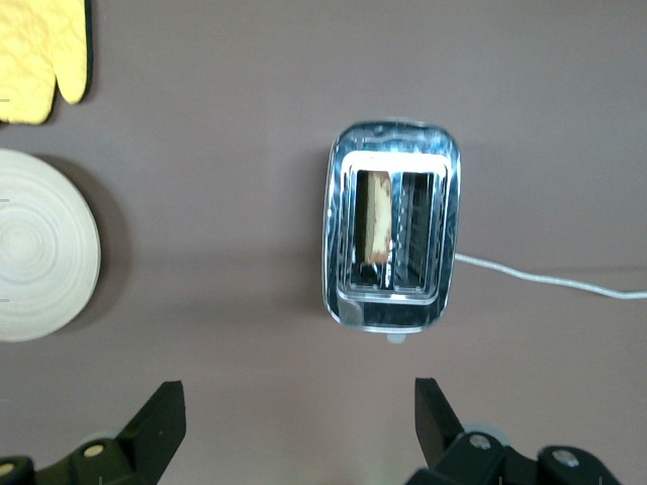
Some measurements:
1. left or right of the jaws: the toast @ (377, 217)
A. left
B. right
B.
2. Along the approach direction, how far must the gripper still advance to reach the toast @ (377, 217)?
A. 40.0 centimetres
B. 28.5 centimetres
B.
